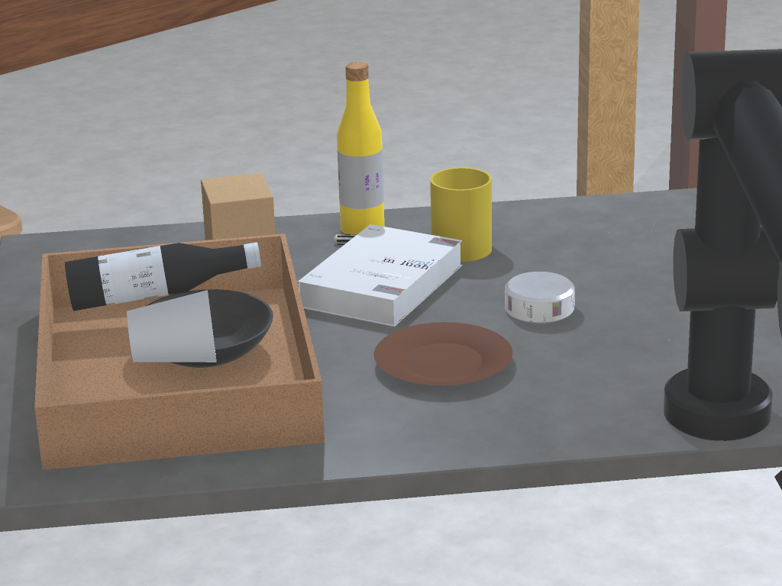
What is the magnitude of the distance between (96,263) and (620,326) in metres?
0.63

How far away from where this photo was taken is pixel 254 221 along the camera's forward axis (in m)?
2.37

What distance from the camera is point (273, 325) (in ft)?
7.36

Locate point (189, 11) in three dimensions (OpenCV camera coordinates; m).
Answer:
(-0.623, -0.874, 5.728)

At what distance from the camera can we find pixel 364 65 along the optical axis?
7.927ft

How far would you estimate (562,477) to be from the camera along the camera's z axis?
76.68 inches

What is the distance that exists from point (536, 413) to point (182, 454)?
1.277 feet

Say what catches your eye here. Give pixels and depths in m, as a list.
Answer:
- mug [463, 210]: 2.374 m
- cup [172, 330]: 2.023 m

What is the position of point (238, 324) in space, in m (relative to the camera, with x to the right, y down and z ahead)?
(-0.183, 0.038, 2.216)

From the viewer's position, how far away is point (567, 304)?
2233mm

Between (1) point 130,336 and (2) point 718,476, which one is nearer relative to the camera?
(1) point 130,336

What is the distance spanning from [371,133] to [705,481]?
43.41 inches

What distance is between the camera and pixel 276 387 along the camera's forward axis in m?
1.95

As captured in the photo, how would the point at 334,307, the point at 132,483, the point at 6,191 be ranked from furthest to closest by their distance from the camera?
the point at 6,191
the point at 334,307
the point at 132,483

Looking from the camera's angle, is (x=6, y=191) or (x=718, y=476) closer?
(x=718, y=476)

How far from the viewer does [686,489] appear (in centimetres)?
318.7

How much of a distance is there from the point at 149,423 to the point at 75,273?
320mm

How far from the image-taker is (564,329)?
2.22 m
